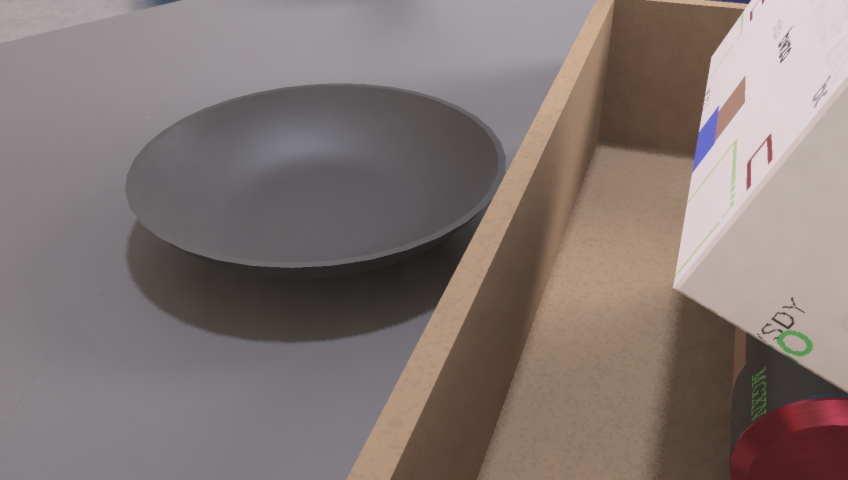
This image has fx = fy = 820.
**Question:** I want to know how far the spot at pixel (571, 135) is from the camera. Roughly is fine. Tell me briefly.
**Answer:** Close to 30cm.

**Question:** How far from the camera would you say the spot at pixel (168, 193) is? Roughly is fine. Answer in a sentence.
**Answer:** It's roughly 34cm from the lens.

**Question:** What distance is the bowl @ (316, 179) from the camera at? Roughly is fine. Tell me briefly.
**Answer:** 38cm from the camera.

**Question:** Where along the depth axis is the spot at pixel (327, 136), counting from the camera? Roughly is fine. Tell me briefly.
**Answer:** 40cm.

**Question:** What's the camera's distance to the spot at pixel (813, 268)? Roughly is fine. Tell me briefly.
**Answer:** Around 15cm.

